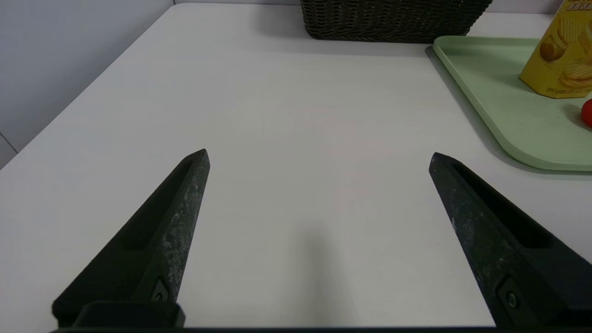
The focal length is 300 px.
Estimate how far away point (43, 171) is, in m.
0.240
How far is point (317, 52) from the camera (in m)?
0.409
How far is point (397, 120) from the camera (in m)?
0.298
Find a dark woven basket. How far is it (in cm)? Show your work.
Pixel: (399, 21)
Endpoints: (304, 21), (474, 21)
Apparent size = 474 - 304 = 170 px
True size ≈ 23.6 cm
Depth = focal length * true size / apparent size = 300 * 23.6 / 170 = 41.6 cm
